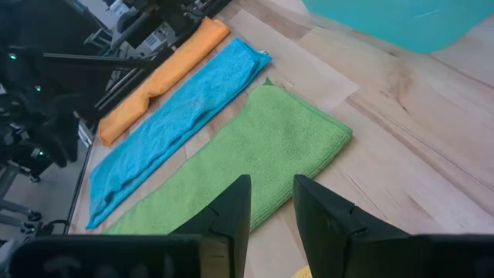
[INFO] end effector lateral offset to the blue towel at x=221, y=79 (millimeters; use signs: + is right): -55
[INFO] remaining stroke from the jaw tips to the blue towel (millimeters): 329
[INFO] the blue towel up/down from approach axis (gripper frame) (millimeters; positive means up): +2
